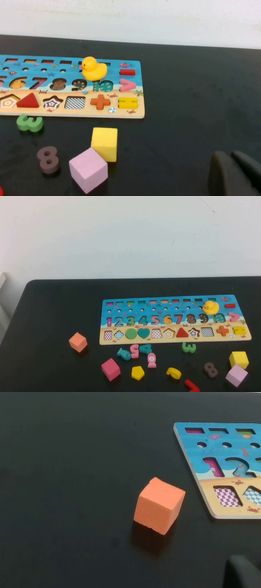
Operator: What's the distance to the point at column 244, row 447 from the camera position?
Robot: 538 mm
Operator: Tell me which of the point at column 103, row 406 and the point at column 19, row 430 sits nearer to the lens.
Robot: the point at column 19, row 430
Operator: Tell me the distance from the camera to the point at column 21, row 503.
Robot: 405 mm
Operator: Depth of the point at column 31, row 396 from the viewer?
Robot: 582 mm
